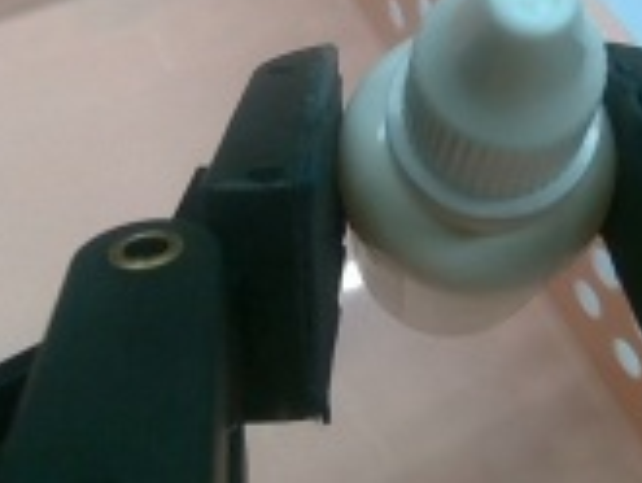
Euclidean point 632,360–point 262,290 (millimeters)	112
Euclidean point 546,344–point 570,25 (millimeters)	136
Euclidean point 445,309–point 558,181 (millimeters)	27
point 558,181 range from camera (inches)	3.5
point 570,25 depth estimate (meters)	0.068
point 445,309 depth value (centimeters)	10.9
